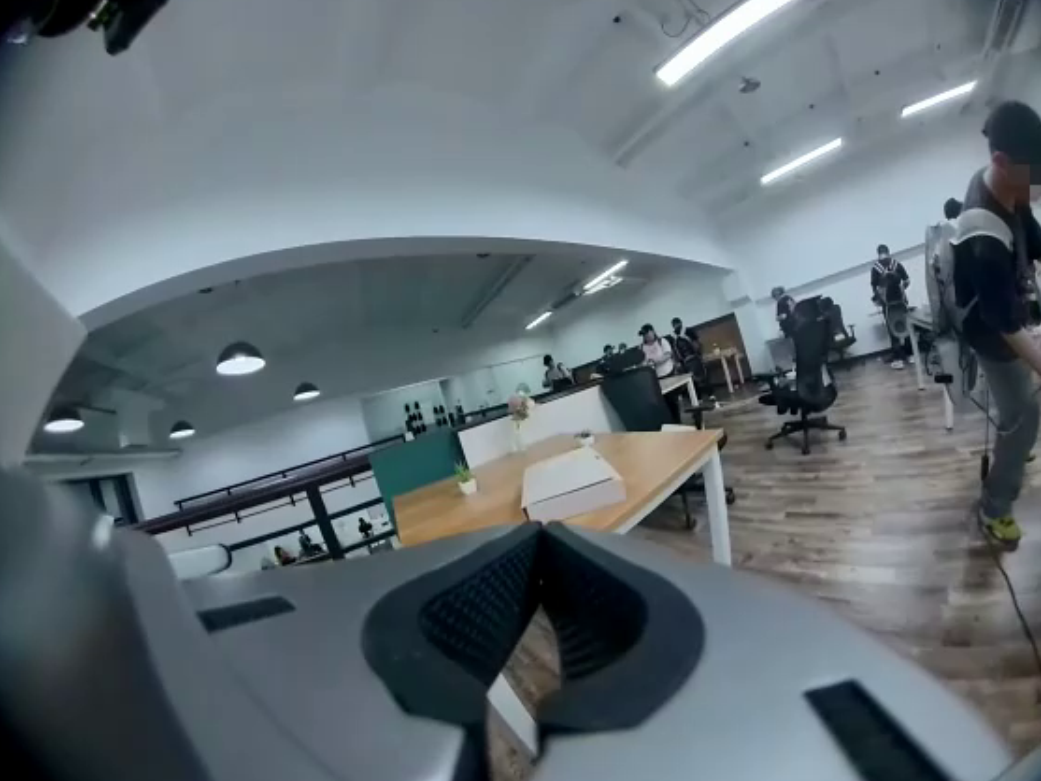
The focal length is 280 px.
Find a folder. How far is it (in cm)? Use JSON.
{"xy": [570, 479], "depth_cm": 69.7}
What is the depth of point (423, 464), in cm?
131.8
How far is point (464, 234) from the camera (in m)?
1.666
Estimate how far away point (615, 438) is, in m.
1.216
